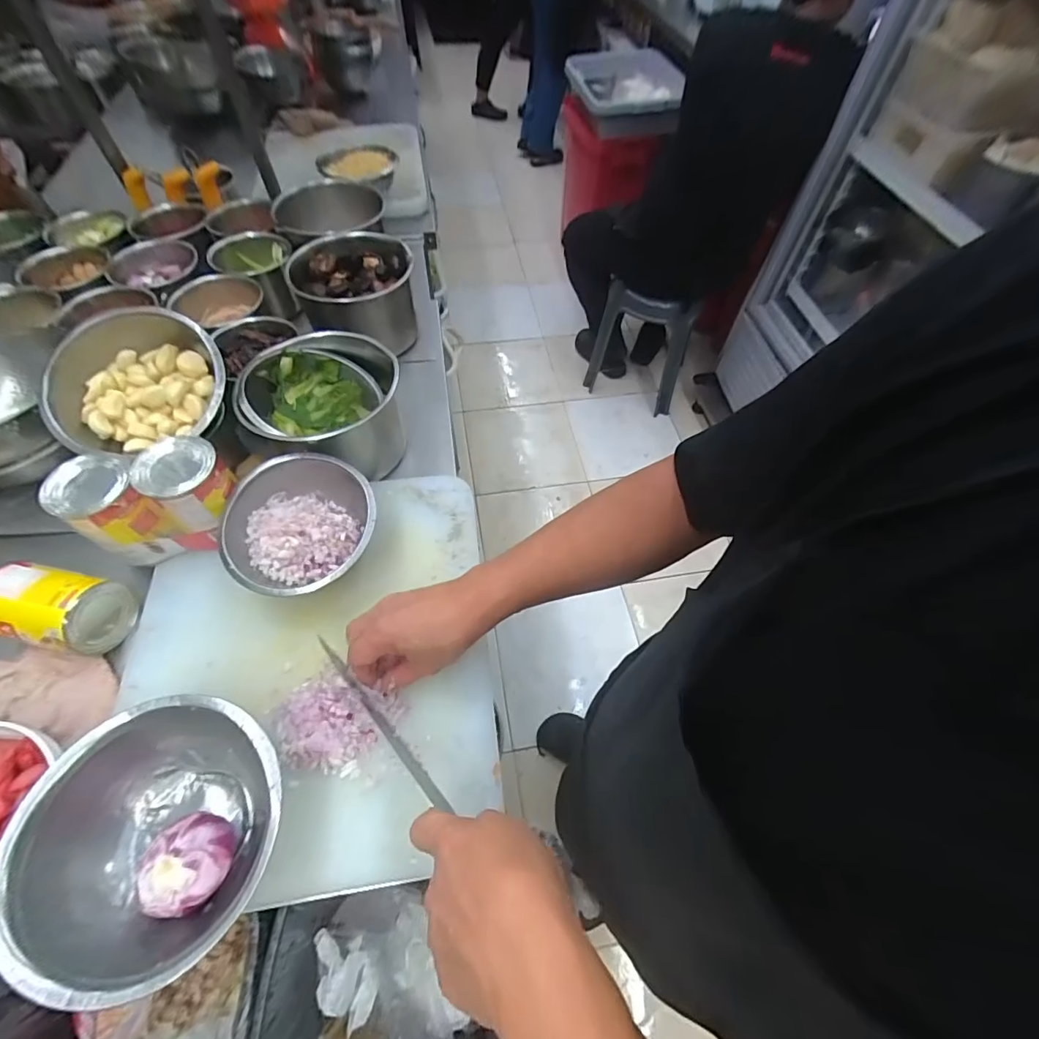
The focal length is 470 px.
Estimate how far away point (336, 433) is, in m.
0.505
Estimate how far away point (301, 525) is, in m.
0.445
